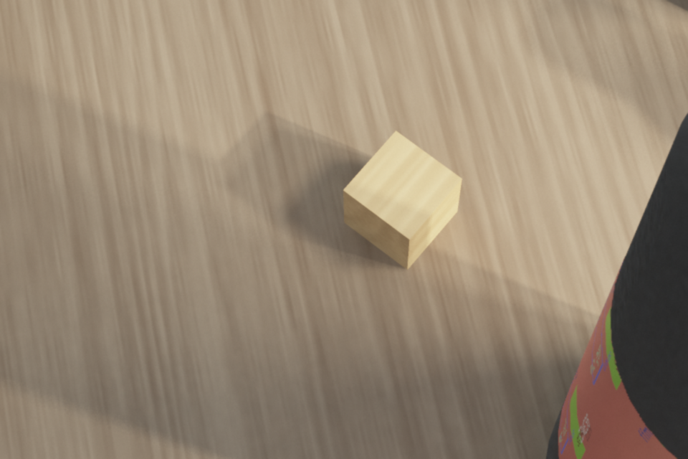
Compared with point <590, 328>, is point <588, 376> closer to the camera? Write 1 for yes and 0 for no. 1
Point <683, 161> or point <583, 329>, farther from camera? Point <583, 329>
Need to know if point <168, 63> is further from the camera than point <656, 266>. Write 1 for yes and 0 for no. 1
